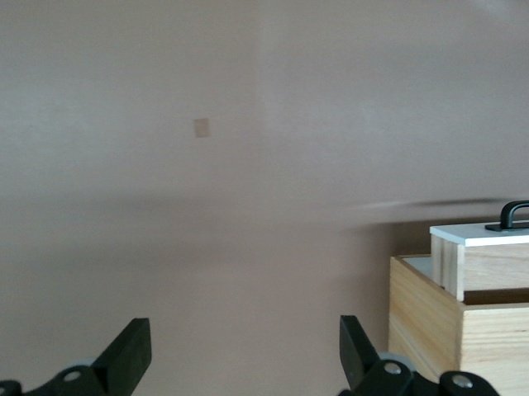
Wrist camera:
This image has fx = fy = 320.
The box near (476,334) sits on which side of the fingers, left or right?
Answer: right
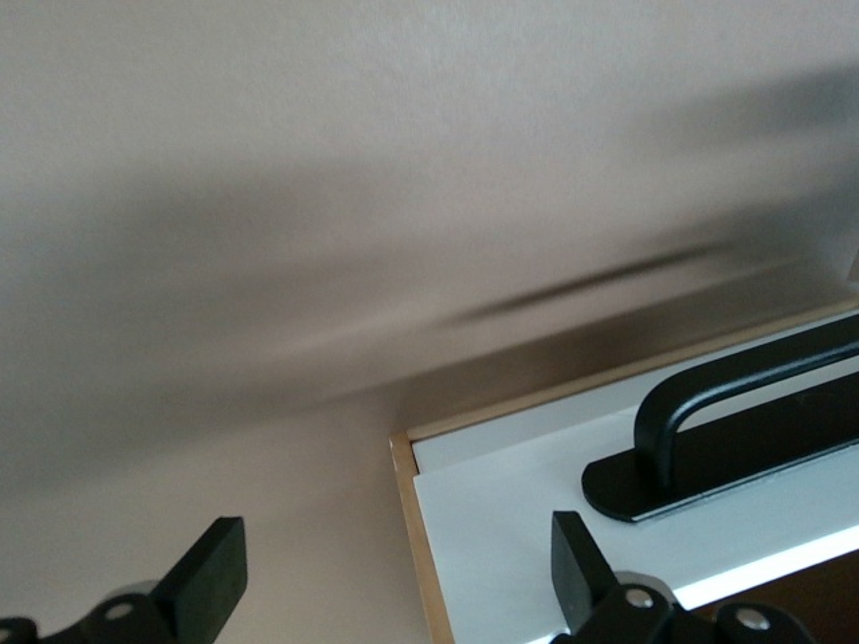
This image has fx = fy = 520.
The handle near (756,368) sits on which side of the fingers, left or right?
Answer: right
